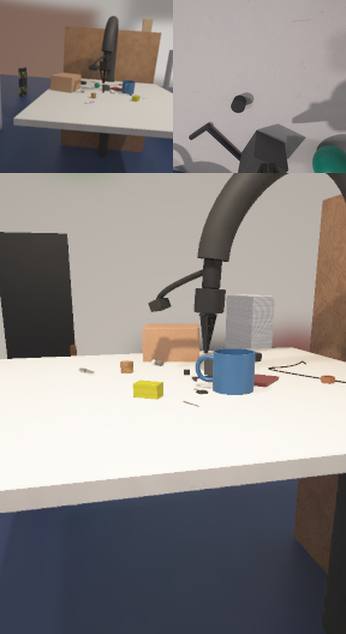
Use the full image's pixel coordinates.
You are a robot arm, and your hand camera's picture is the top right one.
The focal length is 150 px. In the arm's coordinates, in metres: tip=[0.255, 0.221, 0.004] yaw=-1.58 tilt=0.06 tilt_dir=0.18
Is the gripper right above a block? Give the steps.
Block: pixel (263, 153)
Spot straight below the gripper: (267, 129)
Error right in the image ≈ -0.005 m
Error up in the image ≈ -0.005 m
Image right, in the arm's axes = (cos(yaw), sin(yaw)) = (cos(-1.58), sin(-1.58)) = (-0.009, -1.000)
Image up, in the arm's axes = (-sin(yaw), cos(yaw)) = (1.000, -0.009)
Move = error right × image right + error up × image up = -0.005 × (-0.009, -1.000) + (-0.005) × (1.000, -0.009) = (-0.005, 0.005) m
Goal = tip + move = (0.255, 0.221) + (-0.005, 0.005) = (0.250, 0.226) m
Distance to move = √((-0.005)² + 0.005²) = 0.007 m
Lined up (within 0.02 m)? 0.007 < 0.02, so yes
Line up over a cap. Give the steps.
Cap: pixel (238, 104)
Spot straight below the gripper: (267, 129)
Error right in the image ≈ -0.028 m
Error up in the image ≈ 0.041 m
Image right, in the arm's axes = (cos(yaw), sin(yaw)) = (cos(-1.58), sin(-1.58)) = (-0.009, -1.000)
Image up, in the arm's axes = (-sin(yaw), cos(yaw)) = (1.000, -0.009)
Move = error right × image right + error up × image up = -0.028 × (-0.009, -1.000) + 0.041 × (1.000, -0.009) = (0.041, 0.028) m
Goal = tip + move = (0.255, 0.221) + (0.041, 0.028) = (0.296, 0.249) m
Distance to move = √(0.041² + 0.028²) = 0.050 m
Lined up before moving (within 0.02 m)? 0.050 ≥ 0.02, so no
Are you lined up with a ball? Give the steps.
Ball: pixel (331, 161)
Spot straight below the gripper: (267, 129)
Error right in the image ≈ 0.065 m
Error up in the image ≈ -0.017 m
Image right, in the arm's axes = (cos(yaw), sin(yaw)) = (cos(-1.58), sin(-1.58)) = (-0.009, -1.000)
Image up, in the arm's axes = (-sin(yaw), cos(yaw)) = (1.000, -0.009)
Move = error right × image right + error up × image up = 0.065 × (-0.009, -1.000) + (-0.017) × (1.000, -0.009) = (-0.018, -0.065) m
Goal = tip + move = (0.255, 0.221) + (-0.018, -0.065) = (0.237, 0.156) m
Distance to move = √((-0.018)² + (-0.065)²) = 0.067 m
Lined up (within 0.02 m)? 0.067 ≥ 0.02, so no
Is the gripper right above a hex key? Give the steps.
Hex key: pixel (217, 137)
Spot straight below the gripper: (267, 129)
Error right in the image ≈ -0.058 m
Error up in the image ≈ -0.006 m
Image right, in the arm's axes = (cos(yaw), sin(yaw)) = (cos(-1.58), sin(-1.58)) = (-0.009, -1.000)
Image up, in the arm's axes = (-sin(yaw), cos(yaw)) = (1.000, -0.009)
Move = error right × image right + error up × image up = -0.058 × (-0.009, -1.000) + (-0.006) × (1.000, -0.009) = (-0.005, 0.058) m
Goal = tip + move = (0.255, 0.221) + (-0.005, 0.058) = (0.250, 0.279) m
Distance to move = √((-0.005)² + 0.058²) = 0.058 m
Lined up (within 0.02 m)? 0.058 ≥ 0.02, so no
